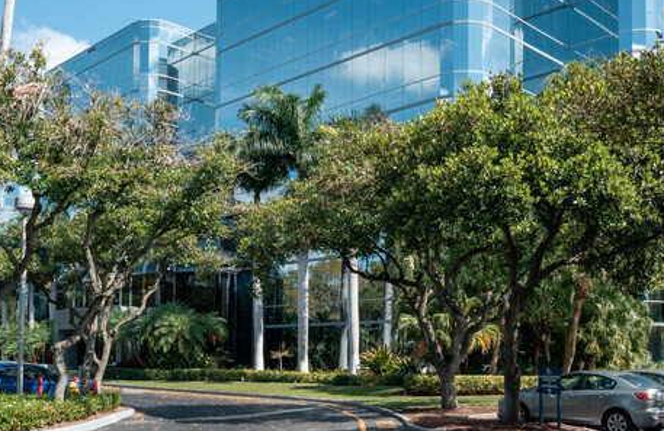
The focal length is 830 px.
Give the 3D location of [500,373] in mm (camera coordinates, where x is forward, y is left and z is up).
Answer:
(32034, -6551, -6122)

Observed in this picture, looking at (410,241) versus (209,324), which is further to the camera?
(209,324)

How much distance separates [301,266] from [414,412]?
17.1 m

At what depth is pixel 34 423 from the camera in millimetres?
19502

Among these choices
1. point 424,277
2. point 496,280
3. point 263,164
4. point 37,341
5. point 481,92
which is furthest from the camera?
point 37,341

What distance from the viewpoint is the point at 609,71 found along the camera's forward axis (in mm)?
14720

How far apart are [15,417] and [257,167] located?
19.8 meters

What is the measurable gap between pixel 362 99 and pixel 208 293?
613 inches

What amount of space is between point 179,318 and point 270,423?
20362 millimetres

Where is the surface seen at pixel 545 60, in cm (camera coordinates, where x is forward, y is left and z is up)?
(3940, -1035, 754)

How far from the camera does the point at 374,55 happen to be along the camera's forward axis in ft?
130

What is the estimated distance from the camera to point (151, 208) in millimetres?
20624

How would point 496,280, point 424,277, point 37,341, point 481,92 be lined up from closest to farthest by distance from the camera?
point 481,92 < point 496,280 < point 424,277 < point 37,341

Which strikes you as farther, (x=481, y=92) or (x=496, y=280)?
(x=496, y=280)

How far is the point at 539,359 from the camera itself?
32.8 meters

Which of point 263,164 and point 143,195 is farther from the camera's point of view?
point 263,164

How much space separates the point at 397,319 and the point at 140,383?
13973mm

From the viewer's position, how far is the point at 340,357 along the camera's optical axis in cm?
3905

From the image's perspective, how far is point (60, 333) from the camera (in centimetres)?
5299

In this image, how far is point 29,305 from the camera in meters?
55.4

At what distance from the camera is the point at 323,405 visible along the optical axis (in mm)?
27901

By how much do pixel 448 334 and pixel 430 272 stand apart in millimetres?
9317

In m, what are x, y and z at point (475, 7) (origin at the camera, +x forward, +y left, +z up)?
(36.09, -6.37, 9.19)
